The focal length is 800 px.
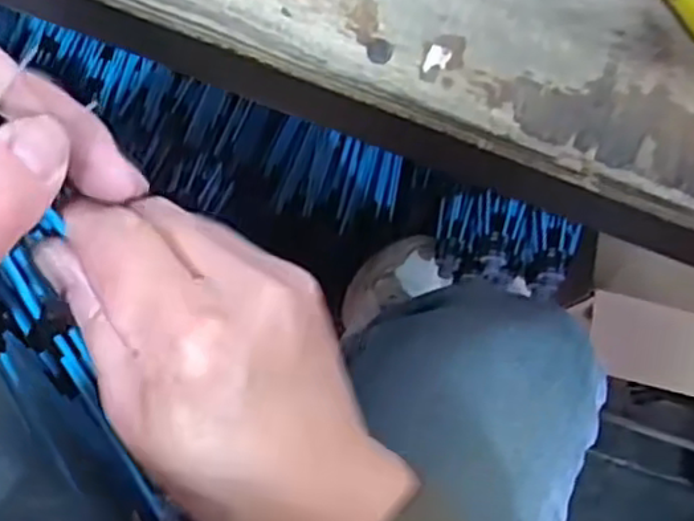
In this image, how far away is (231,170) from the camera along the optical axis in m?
0.850

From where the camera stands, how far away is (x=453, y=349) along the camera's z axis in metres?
0.426

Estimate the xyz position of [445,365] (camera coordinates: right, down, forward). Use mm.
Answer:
(49, 56, 422)

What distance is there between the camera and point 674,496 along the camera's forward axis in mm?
1158

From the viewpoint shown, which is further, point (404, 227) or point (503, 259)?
point (404, 227)

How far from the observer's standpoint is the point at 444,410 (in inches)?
16.36

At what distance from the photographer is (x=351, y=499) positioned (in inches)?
8.68

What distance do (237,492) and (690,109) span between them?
0.690 feet

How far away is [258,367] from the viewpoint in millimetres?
203

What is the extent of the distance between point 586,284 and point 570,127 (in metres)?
0.542

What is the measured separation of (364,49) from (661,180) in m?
0.113

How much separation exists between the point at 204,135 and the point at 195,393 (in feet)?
1.997

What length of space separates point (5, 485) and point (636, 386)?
781 mm

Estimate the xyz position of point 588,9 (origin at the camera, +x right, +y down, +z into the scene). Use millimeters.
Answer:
(82, -86, 302)

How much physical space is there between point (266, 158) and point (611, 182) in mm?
610

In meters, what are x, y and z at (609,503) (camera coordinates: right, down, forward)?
(0.366, 0.347, 1.156)

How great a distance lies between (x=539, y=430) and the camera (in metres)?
0.400

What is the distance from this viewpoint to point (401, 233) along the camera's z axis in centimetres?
91.3

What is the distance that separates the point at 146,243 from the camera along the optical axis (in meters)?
0.210
